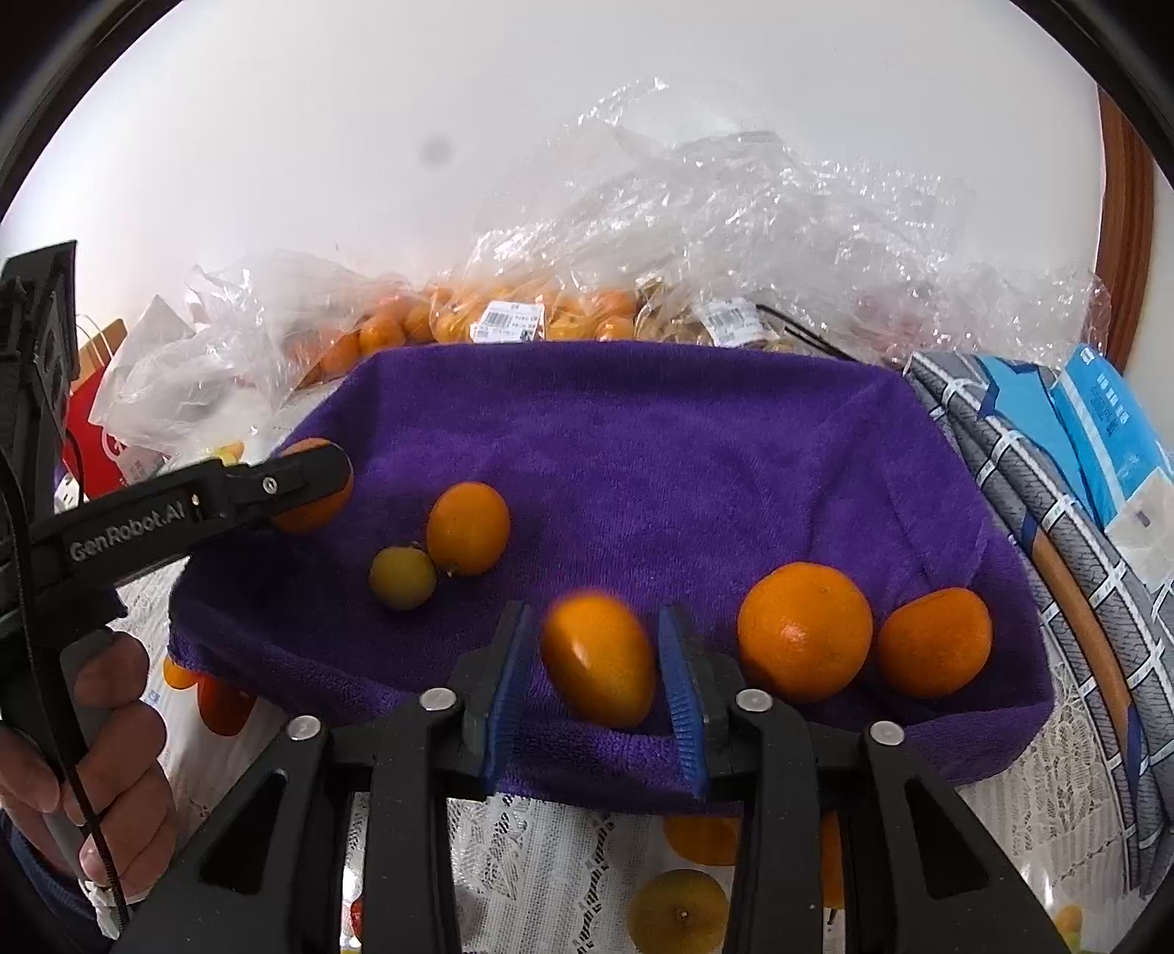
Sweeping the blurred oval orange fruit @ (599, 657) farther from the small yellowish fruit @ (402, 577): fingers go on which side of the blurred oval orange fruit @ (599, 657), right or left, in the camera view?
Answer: Left.
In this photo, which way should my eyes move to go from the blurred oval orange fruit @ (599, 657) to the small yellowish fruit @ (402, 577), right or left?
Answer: Left.
